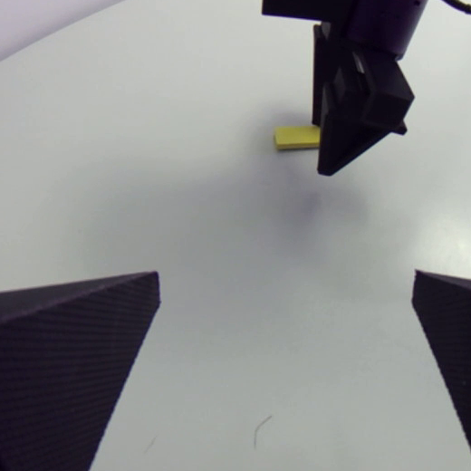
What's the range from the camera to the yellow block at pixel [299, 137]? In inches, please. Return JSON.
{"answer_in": 13.4}
